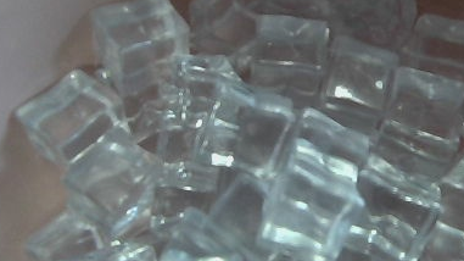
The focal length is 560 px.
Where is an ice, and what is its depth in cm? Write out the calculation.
Pixel: (73, 112)
Edges: (30, 141), (112, 92)
Span in pixels = √((112 − 30)² + (141 − 92)²) = 96 px
Physical span ≈ 2.8 cm
Depth = focal length × physical span / span in pixels = 560 × 2.8 / 96 = 16.3 cm
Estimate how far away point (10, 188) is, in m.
0.175
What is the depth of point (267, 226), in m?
0.153
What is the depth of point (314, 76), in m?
0.167
